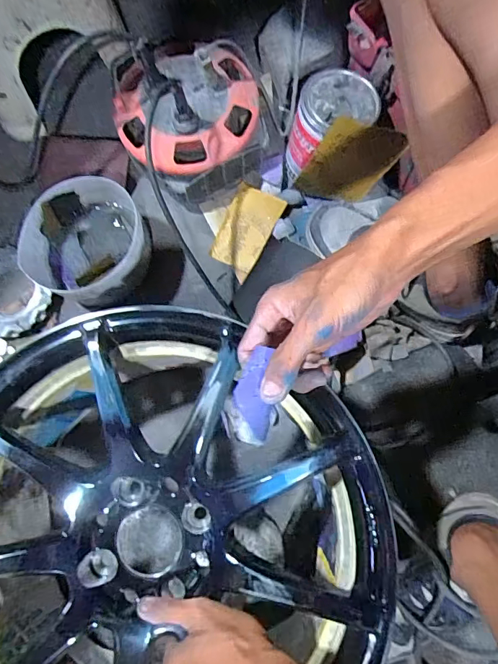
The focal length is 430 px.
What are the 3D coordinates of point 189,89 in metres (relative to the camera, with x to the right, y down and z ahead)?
(-0.080, -0.325, 0.578)

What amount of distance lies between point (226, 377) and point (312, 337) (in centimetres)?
13.6

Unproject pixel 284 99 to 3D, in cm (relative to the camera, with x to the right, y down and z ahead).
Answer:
(5.4, -35.3, 65.5)

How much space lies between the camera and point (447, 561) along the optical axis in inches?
18.56

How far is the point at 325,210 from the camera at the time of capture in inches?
23.72

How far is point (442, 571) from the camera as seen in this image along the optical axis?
446 mm

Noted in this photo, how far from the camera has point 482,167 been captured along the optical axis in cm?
27.9

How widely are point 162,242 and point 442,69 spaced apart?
0.413 meters

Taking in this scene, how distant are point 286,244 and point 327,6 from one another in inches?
12.01

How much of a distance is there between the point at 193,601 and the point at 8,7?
66.2 cm

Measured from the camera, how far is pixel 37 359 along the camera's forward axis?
1.373 feet

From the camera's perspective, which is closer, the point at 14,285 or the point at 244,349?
the point at 244,349

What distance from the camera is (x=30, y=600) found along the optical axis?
0.467 meters

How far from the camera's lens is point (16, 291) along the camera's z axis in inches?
24.36

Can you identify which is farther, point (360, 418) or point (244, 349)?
point (360, 418)

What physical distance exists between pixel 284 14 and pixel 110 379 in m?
0.536

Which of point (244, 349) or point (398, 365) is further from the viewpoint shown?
point (398, 365)

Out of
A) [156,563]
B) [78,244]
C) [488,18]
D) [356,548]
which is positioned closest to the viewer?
[488,18]

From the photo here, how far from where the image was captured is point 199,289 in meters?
0.620

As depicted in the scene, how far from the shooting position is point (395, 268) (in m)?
0.297

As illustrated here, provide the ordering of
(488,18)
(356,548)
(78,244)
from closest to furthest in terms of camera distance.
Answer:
1. (488,18)
2. (356,548)
3. (78,244)

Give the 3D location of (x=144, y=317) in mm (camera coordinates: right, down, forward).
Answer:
(-102, -14, 420)

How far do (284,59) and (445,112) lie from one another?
0.989 feet
